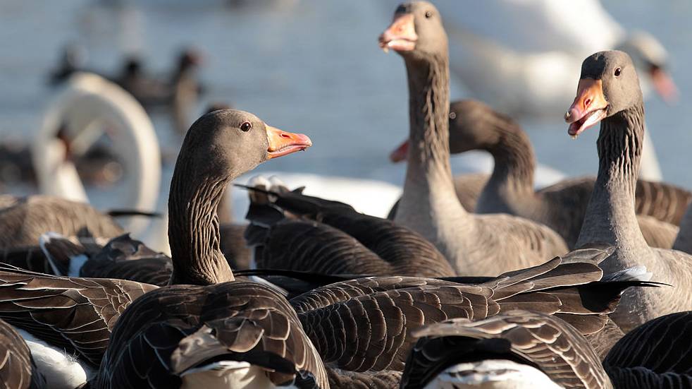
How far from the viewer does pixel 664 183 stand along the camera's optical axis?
52.9 feet

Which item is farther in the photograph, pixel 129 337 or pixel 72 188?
pixel 72 188

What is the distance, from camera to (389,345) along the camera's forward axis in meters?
8.33

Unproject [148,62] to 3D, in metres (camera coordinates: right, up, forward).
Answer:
(-3.76, 2.51, 44.78)

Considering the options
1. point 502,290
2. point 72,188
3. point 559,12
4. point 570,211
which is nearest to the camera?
point 502,290

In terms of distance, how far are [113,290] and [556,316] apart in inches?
75.2

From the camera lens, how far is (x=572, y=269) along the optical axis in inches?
345

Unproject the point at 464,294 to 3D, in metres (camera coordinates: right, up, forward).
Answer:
(0.43, -0.36, 8.50)

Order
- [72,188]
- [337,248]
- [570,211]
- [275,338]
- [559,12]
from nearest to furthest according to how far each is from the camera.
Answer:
1. [275,338]
2. [337,248]
3. [570,211]
4. [72,188]
5. [559,12]

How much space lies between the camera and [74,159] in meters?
29.2

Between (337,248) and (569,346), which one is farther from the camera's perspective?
(337,248)

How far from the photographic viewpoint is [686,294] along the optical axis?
10102 millimetres

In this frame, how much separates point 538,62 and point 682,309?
17589mm

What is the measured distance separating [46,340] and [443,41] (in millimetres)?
4751

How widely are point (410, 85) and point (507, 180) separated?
2678 mm

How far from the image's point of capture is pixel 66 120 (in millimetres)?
21141

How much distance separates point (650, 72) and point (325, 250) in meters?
14.1

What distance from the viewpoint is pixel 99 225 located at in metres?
15.4

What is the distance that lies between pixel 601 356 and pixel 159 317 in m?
2.54

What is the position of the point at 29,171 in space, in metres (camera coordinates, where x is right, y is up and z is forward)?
(-4.03, 0.30, 29.92)

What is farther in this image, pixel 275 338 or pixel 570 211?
pixel 570 211

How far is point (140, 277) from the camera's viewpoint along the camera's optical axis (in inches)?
425

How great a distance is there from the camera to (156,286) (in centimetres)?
1002
